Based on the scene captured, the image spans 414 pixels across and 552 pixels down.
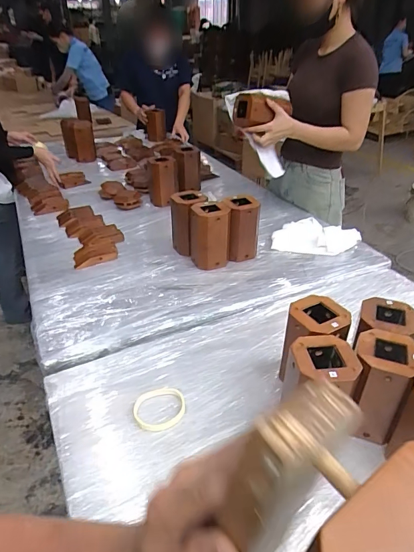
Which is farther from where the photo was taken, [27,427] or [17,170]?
[17,170]

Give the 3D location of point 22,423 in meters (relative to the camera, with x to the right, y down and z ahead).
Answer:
(-0.778, 0.620, 1.642)

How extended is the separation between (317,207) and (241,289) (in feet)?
2.204

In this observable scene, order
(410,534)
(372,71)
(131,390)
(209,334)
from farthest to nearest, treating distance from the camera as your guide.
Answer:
1. (372,71)
2. (209,334)
3. (131,390)
4. (410,534)

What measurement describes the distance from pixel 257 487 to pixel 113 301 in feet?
2.959

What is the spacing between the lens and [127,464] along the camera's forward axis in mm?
655

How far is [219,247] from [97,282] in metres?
0.361

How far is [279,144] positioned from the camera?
1.498 meters

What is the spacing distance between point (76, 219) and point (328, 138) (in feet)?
3.112

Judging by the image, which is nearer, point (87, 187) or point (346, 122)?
point (346, 122)

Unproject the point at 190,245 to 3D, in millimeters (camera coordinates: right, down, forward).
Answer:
(-50, -92, 1183)

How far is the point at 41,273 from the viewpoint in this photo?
46.80 inches

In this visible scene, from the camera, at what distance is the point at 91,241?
1277 mm

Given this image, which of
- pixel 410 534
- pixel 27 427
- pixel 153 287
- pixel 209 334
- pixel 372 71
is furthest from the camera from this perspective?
pixel 27 427

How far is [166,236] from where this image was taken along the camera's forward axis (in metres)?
1.343

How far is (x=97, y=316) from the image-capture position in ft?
3.156

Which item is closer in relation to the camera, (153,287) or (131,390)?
(131,390)

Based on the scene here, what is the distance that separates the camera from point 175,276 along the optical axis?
3.682ft

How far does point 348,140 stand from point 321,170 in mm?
135

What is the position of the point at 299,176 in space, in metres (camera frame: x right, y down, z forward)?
(0.352, -0.374, 1.493)

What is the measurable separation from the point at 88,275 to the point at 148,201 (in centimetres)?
61.0

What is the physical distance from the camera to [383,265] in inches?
47.19

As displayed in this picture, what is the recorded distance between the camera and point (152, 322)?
3.062ft
